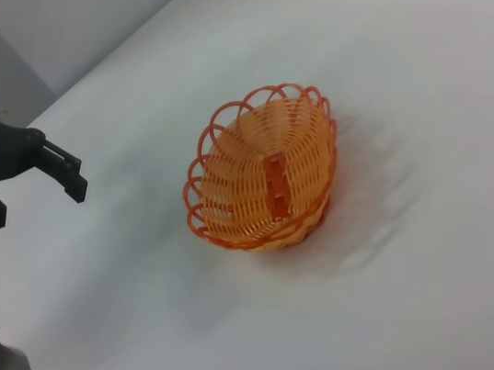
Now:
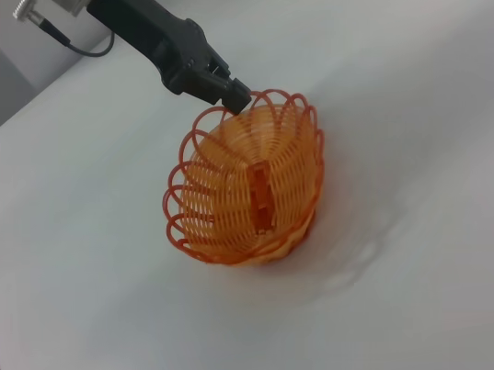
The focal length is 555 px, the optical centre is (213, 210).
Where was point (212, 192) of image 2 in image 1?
[229, 183]
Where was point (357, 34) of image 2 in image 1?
[367, 29]
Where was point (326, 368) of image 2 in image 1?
[342, 344]
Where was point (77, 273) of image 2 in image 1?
[100, 265]
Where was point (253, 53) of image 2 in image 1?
[266, 51]
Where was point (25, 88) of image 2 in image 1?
[45, 94]
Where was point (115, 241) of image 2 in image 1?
[136, 233]
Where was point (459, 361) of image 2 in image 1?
[471, 332]
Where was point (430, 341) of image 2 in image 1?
[442, 315]
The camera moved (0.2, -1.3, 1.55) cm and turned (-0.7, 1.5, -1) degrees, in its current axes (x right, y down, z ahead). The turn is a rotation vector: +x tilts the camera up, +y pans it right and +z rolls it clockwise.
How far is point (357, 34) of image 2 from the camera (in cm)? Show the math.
Match in image 1: (367, 29)
Lens distortion: small
With the camera's turn undone = (367, 29) rotated by (0.7, -1.5, 1) degrees = (355, 25)
Parallax in y = 25 - 34 = -9 px, too small to triangulate
Depth ≈ 50.8 cm
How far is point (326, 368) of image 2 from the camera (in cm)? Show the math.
Match in image 1: (342, 344)
Lens distortion: small
With the camera's turn undone = (342, 344) rotated by (0.7, -1.5, 1) degrees = (324, 338)
Parallax in y = 338 - 368 = -30 px
Pixels from centre = 338 - 210 = 128 px
Depth = (focal length · move down - pixels from centre · move ahead) / parallax = (555 · (-1.3) - 128 · 1.55) / (-30) = (-721.5 - 198.4) / (-30) = -919.9 / (-30) = 30.7 cm
